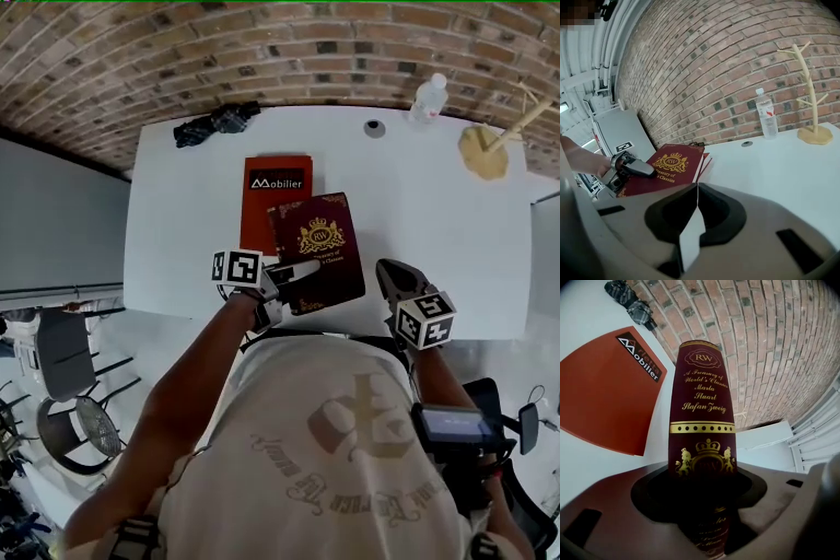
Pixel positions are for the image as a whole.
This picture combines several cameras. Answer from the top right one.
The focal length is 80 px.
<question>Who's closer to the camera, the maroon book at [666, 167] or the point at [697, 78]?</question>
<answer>The closer one is the maroon book at [666, 167].</answer>
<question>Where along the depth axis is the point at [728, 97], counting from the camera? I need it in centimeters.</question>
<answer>Roughly 41.1 centimeters from the viewpoint.</answer>
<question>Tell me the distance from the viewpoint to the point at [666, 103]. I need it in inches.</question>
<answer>It's 25.8 inches away.</answer>
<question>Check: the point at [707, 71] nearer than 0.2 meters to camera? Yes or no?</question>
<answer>No.</answer>
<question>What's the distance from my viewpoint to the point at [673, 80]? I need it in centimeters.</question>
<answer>I'd say 52.1 centimeters.</answer>
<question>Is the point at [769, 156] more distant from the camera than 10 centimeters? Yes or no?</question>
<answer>Yes.</answer>
